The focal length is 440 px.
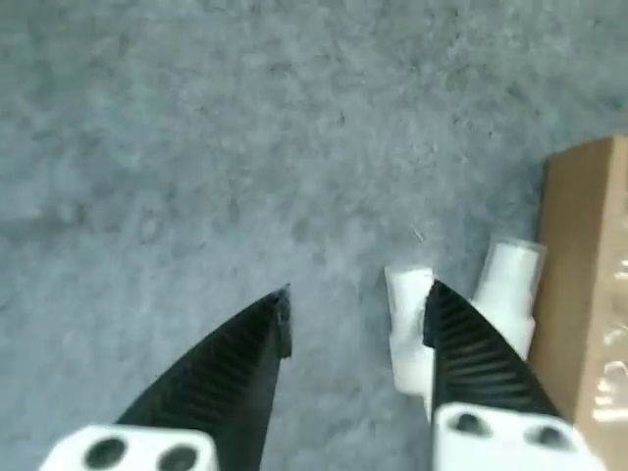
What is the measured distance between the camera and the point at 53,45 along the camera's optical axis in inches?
6.25

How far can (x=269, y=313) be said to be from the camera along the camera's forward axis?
0.122 meters

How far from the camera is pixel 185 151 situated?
15.9 centimetres

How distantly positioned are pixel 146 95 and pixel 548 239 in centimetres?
14.8

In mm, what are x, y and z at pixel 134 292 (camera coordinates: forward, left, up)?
(162, 65, -21)

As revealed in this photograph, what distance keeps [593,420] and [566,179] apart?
0.236ft

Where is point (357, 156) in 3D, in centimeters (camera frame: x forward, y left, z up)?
(15.8, -1.6, 2.8)

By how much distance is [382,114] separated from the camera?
0.515ft

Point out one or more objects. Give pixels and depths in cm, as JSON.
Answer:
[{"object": "box wall", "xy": [579, 295], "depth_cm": 12.7}]

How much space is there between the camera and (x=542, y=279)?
5.92 inches

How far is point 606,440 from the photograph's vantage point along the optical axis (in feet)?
0.523

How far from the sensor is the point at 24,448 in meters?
0.166

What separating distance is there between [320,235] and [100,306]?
8.4cm

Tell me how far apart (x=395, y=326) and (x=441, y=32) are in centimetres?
10.4

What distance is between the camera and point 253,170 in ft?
0.522
